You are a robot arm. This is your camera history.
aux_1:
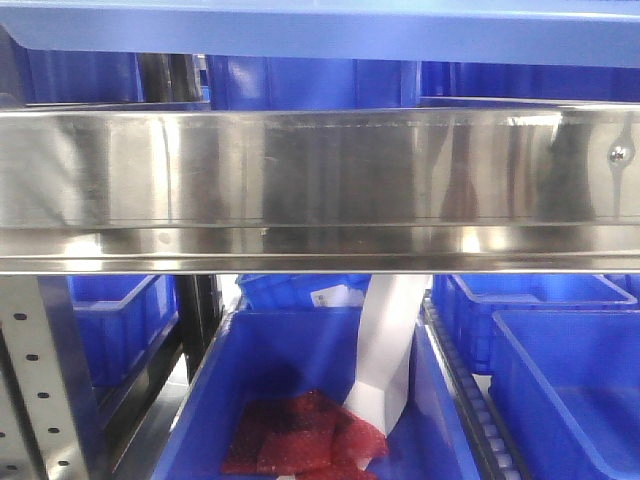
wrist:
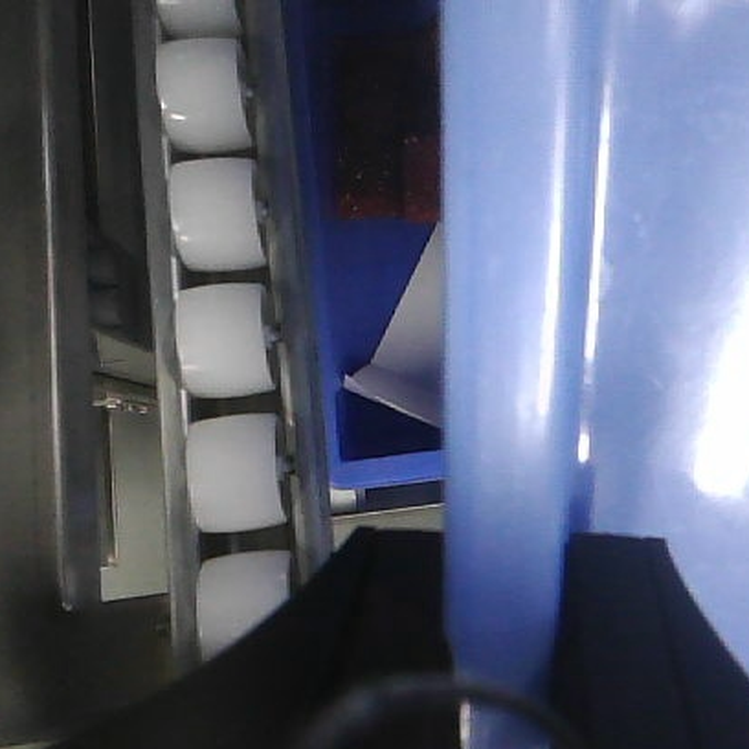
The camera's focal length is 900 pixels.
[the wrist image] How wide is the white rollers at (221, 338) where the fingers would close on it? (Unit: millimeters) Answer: 25 millimetres.
